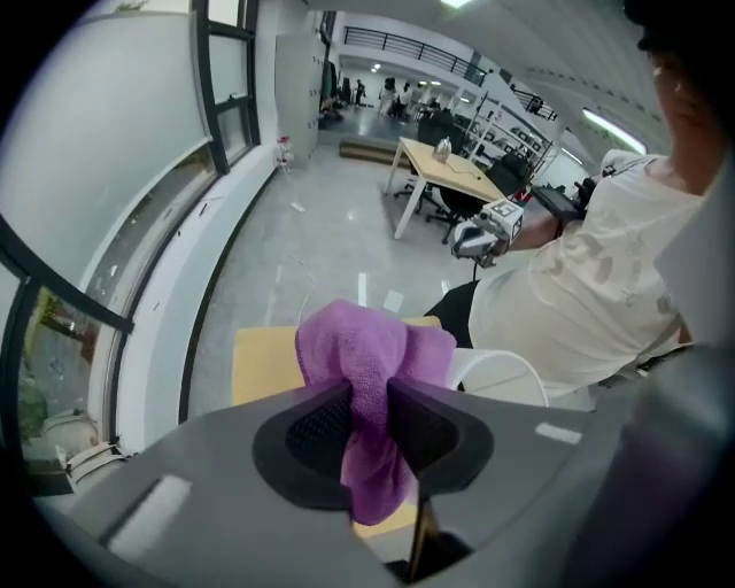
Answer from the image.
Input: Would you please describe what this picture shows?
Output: A wide-angle view shows a dark gripper pinching a purple cloth, with a person in a white T-shirt on the right and a wooden-topped table and windows in the room beyond.
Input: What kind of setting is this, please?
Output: An indoor office or workshop space
Input: Could you work out the distance between point x=238, y=296 and the spot at x=368, y=369?
Output: 1.447 m
Input: So how far away from us is point x=380, y=337 in this picture?
Output: 0.108 m
Input: Please report the distance between the lens and the spot at x=368, y=369.
Output: 0.095 m
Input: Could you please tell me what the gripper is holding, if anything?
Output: The gripper is holding a purple cloth.
Input: Looking at this photo, is point x=425, y=210 farther from the camera than point x=299, y=217? True or false?
Output: True
